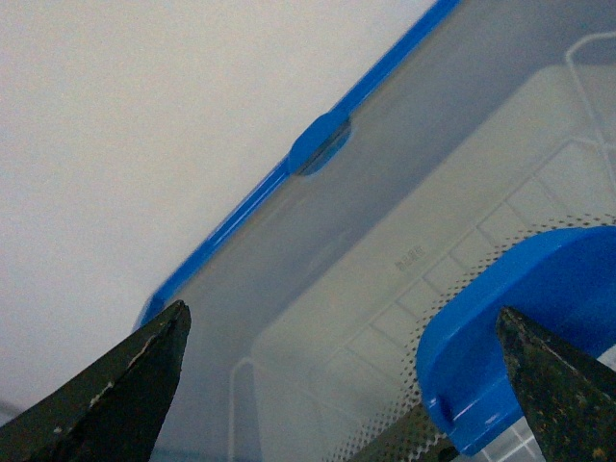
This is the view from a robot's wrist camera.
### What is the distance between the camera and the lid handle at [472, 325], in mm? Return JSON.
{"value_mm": 98}

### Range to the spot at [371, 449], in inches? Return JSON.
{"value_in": 5.3}

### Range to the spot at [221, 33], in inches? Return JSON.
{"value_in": 14.2}

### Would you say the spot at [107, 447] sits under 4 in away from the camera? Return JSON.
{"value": true}

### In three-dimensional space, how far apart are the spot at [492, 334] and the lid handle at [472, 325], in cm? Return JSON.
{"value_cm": 0.8}

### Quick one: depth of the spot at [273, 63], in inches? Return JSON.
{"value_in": 15.0}

